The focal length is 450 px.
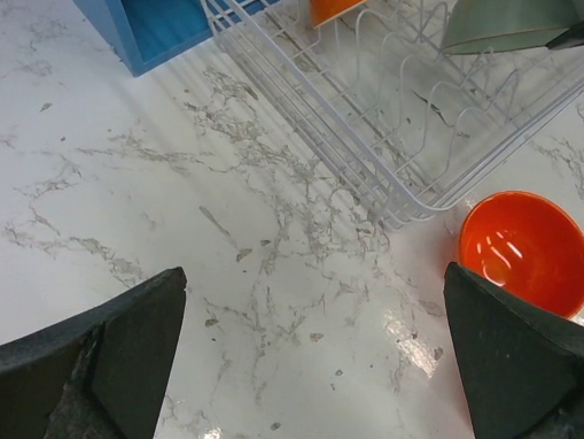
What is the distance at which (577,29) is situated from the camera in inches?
10.60

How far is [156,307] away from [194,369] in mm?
248

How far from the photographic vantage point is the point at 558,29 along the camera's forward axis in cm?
28.5

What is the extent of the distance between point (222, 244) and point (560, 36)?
296 mm

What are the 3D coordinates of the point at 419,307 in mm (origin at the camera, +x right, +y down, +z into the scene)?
(110, 75, 381)

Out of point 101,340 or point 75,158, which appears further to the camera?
point 75,158

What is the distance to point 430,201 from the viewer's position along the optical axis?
0.404 metres

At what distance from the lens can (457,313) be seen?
0.132 metres

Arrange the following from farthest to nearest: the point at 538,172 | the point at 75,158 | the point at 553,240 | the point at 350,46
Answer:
the point at 350,46, the point at 538,172, the point at 75,158, the point at 553,240

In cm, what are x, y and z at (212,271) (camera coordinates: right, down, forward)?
(-6.6, 4.3, 37.9)

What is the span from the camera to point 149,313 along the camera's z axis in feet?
0.396

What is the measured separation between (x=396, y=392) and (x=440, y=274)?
4.27 inches

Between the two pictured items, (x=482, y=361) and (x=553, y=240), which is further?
(x=553, y=240)

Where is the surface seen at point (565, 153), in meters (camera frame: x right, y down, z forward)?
(0.281, -0.068, 0.445)

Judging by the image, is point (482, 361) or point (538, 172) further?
point (538, 172)

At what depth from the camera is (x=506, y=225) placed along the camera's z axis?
1.239ft

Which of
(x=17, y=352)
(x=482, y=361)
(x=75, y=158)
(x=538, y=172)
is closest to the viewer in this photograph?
(x=17, y=352)

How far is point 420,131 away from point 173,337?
0.364m

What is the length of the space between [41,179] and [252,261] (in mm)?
195

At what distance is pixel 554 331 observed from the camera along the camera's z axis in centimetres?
8.6

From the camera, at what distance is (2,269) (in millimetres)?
368

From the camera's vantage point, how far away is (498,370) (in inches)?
3.97

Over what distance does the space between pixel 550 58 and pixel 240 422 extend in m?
0.492
